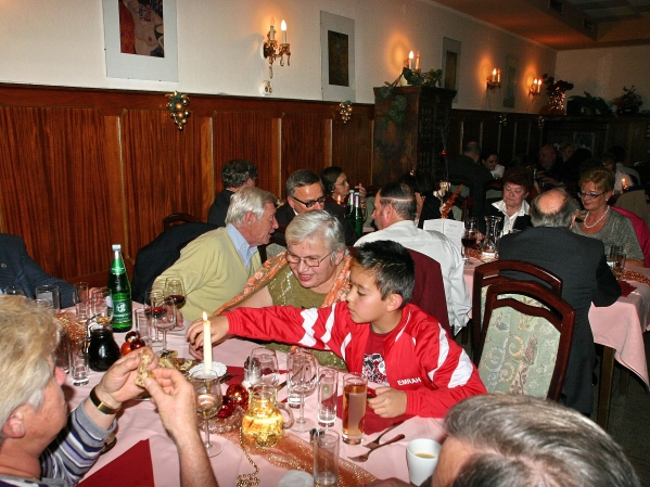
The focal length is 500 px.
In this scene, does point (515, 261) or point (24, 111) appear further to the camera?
point (24, 111)

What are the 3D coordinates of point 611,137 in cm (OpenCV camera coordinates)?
(730, -271, 1292)

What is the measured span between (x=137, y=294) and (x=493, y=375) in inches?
83.6

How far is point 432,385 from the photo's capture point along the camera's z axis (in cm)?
178

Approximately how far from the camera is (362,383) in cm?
146

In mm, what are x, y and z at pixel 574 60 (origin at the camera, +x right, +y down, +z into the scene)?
(6673, -4910, 13533)

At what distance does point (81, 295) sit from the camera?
240 cm

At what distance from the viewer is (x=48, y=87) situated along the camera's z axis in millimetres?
3802

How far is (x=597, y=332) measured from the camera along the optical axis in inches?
118

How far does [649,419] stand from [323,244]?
2628 mm

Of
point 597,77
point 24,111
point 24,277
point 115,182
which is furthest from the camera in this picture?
point 597,77

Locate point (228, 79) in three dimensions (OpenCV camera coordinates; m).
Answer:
(-1.05, -1.77, 5.35)

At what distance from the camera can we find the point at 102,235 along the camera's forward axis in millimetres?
4395

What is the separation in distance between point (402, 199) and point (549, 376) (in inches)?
55.5

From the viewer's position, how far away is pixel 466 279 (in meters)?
3.51

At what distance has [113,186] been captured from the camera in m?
4.41

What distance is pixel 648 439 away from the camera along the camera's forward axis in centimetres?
310

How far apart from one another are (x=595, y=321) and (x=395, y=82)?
5.20m

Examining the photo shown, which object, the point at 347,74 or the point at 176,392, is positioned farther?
the point at 347,74

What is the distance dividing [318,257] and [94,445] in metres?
1.26

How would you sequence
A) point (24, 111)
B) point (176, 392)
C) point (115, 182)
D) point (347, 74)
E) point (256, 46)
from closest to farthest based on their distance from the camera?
1. point (176, 392)
2. point (24, 111)
3. point (115, 182)
4. point (256, 46)
5. point (347, 74)

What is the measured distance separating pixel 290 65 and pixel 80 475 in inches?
217

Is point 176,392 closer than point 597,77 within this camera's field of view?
Yes
